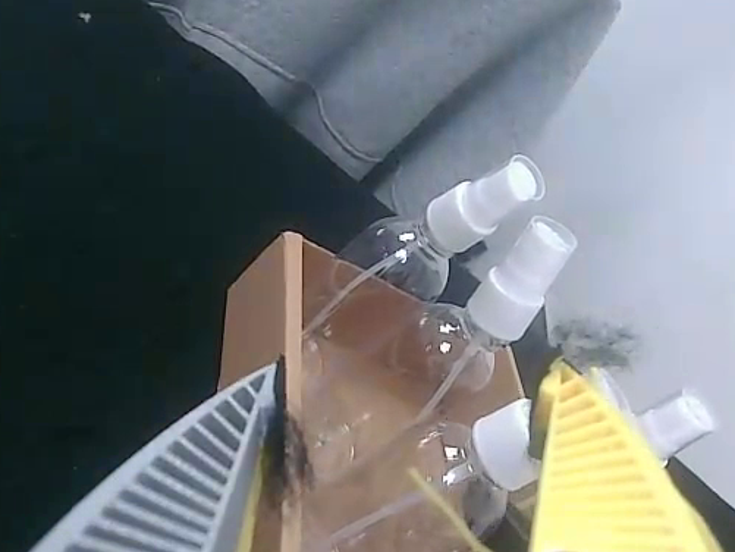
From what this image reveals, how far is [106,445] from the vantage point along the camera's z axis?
0.25 meters

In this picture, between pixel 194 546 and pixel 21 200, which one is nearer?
pixel 194 546

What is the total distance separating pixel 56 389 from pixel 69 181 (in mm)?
114

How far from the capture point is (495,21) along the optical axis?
0.63 meters

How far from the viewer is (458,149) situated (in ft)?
2.40

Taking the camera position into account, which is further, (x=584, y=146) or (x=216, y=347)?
(x=584, y=146)

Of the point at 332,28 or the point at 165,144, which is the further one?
the point at 332,28

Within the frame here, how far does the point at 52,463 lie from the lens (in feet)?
0.75

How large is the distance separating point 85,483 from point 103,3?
32.3cm

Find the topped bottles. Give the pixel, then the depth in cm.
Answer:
(473, 210), 25.4 cm

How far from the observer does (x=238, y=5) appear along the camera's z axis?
0.62 m

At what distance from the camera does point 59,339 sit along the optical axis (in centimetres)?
26.1

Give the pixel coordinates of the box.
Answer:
(261, 328)

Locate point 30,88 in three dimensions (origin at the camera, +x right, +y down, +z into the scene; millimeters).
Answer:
(-171, -95, 337)

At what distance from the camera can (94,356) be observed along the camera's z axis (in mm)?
267

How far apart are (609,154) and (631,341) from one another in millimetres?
298

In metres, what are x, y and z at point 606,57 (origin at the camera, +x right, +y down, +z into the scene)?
(0.376, -0.343, 1.059)

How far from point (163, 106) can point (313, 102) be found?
0.29 meters

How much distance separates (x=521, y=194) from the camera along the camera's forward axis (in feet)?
0.81
